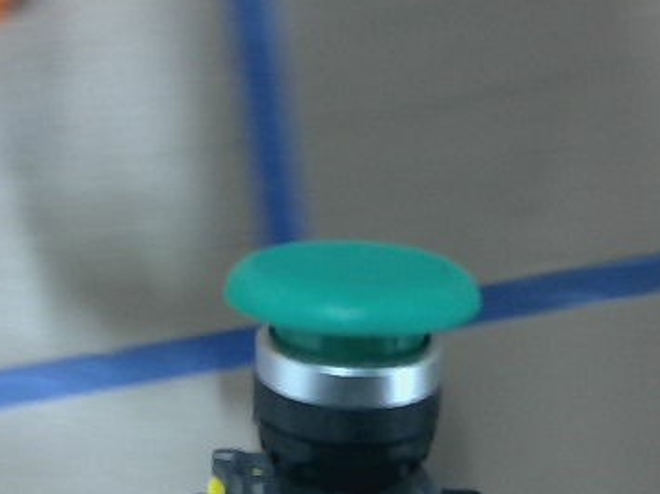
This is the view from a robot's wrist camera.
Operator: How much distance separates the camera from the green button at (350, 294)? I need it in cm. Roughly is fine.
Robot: 12 centimetres
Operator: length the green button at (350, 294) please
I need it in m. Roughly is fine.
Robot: 0.04 metres
